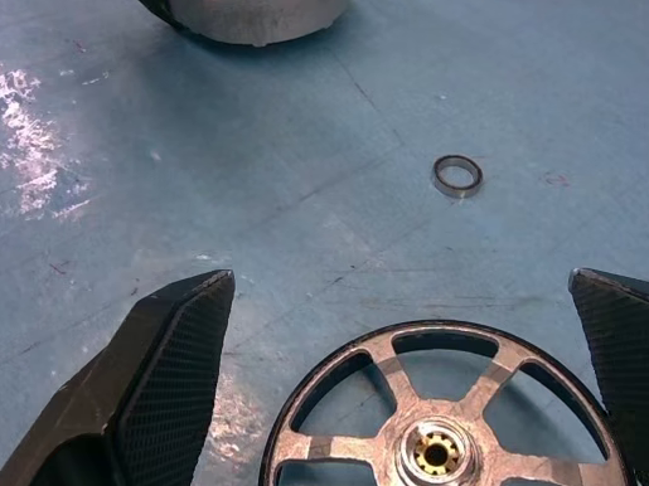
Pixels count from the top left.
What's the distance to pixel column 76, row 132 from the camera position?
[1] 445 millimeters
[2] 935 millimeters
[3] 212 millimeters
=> [3] 212 millimeters
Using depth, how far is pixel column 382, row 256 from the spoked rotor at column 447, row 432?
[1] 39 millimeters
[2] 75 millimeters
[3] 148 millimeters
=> [2] 75 millimeters
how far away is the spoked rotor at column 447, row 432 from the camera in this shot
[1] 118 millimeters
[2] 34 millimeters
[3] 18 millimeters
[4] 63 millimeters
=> [1] 118 millimeters
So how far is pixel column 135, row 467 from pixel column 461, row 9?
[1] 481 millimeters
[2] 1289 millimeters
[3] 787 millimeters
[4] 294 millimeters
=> [4] 294 millimeters
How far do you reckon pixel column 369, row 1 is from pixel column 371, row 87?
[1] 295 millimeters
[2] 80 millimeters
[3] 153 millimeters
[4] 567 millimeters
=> [2] 80 millimeters
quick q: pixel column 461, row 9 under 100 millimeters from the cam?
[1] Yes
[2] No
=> [2] No
